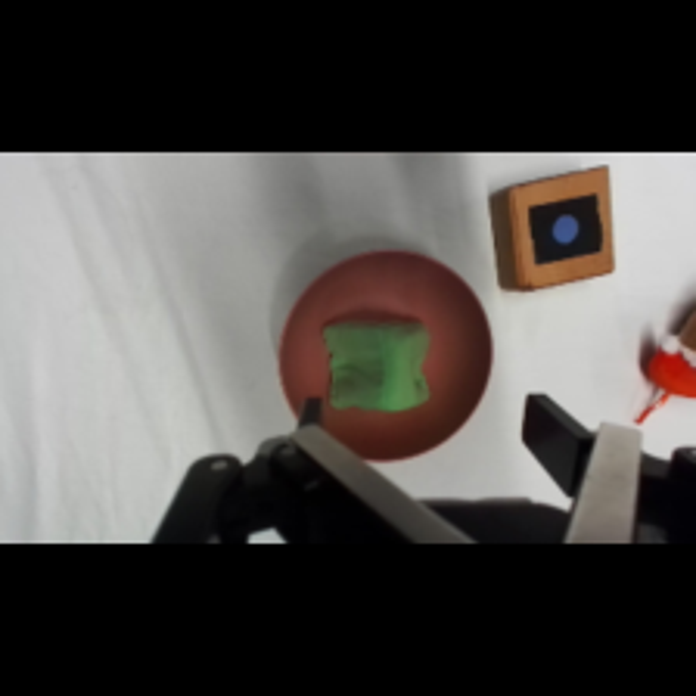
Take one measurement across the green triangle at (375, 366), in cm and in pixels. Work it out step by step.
True size ≈ 7.3 cm
Endpoints: (375, 324), (375, 408)
Size in the image = 408 - 324 = 84 px
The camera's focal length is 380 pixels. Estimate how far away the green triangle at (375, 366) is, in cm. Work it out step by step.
Depth = focal length × true size / size in the image = 380 × 7.3 / 84 = 33.0 cm
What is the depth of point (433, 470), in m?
0.391
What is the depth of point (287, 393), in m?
0.301
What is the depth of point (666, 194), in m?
0.354
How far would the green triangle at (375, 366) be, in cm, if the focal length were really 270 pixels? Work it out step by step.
Depth = focal length × true size / size in the image = 270 × 7.3 / 84 = 23.5 cm
